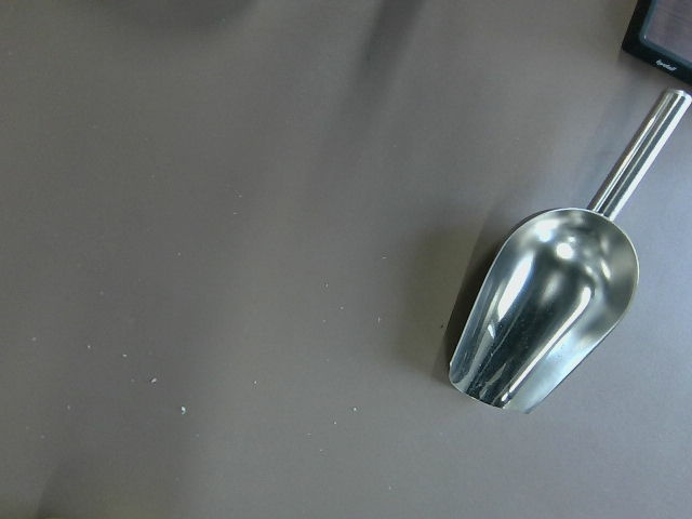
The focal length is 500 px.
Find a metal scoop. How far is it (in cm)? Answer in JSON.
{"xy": [558, 287], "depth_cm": 34.5}
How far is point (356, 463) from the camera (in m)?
0.347
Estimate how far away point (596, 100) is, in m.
0.370
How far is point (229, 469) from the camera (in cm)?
33.4
